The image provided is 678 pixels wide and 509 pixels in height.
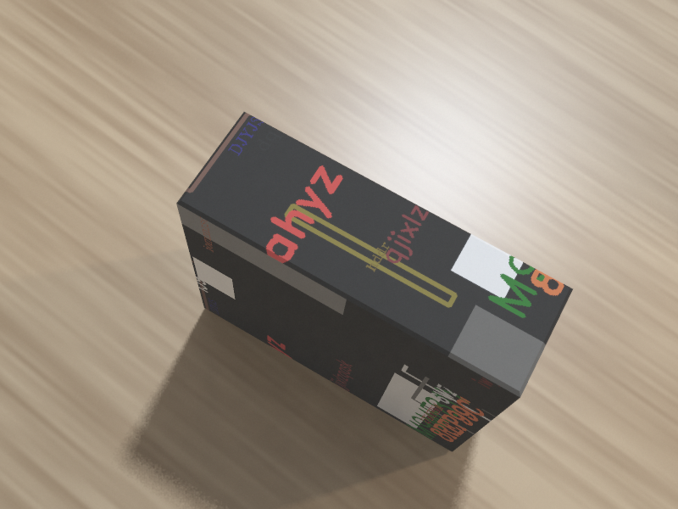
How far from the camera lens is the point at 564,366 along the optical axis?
9.49 inches

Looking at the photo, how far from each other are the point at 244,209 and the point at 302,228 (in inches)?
0.51

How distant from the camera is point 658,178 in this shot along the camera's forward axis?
0.877ft

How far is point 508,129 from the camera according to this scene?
0.271 metres

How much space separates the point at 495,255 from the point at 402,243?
0.020 m

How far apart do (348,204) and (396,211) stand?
1.0 cm

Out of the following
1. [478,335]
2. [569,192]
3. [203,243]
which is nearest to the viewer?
[478,335]

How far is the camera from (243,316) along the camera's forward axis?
0.736 ft

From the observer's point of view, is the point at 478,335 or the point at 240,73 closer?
the point at 478,335

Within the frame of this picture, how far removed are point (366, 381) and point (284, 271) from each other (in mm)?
52

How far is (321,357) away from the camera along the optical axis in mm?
217

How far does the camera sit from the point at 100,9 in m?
0.278

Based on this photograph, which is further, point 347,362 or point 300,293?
point 347,362

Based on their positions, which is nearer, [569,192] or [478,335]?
[478,335]

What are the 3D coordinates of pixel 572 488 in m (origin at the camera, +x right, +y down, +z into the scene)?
(0.065, 0.065, 0.228)

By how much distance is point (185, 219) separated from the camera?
0.592 ft

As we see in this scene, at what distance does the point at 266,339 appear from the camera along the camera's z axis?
23.2 cm

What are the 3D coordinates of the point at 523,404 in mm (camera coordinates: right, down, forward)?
(53, 43, 236)

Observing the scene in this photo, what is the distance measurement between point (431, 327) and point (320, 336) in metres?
0.042

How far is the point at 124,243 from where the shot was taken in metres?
0.246

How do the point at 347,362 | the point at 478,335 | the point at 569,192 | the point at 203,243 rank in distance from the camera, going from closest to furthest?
the point at 478,335 < the point at 203,243 < the point at 347,362 < the point at 569,192

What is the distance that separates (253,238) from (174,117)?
0.349 feet

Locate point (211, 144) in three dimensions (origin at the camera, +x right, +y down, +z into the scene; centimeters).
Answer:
(-4.1, -3.5, 26.1)
